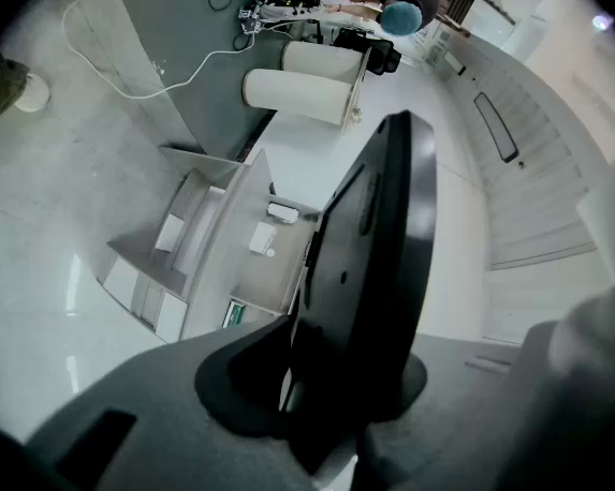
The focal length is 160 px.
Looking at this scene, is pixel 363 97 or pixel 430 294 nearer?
pixel 430 294

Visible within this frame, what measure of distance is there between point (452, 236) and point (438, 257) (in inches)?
11.14

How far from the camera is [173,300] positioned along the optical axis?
0.451 metres

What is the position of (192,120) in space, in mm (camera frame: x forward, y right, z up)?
(581, -578, 618)

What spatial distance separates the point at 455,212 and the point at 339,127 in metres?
1.323

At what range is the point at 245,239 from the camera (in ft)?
2.629

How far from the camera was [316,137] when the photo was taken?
3.872ft

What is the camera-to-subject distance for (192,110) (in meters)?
0.546

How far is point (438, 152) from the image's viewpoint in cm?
128.8

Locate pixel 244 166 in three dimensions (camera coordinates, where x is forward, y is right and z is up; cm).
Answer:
(62.9, -27.4, 33.9)

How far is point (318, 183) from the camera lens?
109.8cm

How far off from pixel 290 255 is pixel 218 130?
2.970 ft

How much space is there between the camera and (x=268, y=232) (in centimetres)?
90.7

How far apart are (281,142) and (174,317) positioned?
4.322 feet

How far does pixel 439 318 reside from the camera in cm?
96.6

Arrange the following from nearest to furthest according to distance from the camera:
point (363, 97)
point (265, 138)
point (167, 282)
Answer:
point (167, 282), point (265, 138), point (363, 97)

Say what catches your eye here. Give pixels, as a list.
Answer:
- keyboard [370, 247]

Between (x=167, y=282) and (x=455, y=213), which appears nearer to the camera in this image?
(x=167, y=282)
